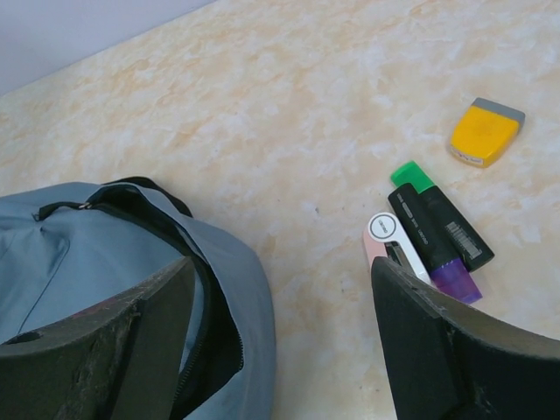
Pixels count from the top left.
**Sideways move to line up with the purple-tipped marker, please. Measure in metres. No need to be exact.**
0.12 m right.

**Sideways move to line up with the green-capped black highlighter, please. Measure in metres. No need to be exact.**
0.12 m right.

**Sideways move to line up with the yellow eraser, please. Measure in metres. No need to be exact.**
0.17 m right.

